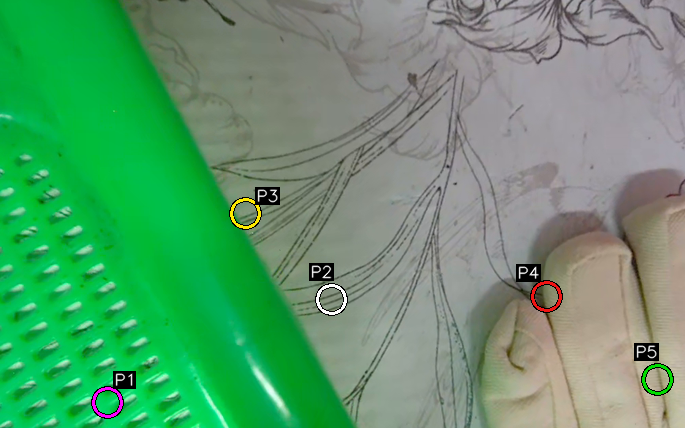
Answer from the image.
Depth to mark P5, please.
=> 0.183 m
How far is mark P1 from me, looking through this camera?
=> 0.171 m
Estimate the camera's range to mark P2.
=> 0.190 m
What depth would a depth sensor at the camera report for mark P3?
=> 0.191 m
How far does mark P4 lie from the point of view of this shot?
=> 0.185 m
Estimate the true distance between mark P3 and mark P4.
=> 0.111 m
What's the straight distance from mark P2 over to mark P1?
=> 0.077 m
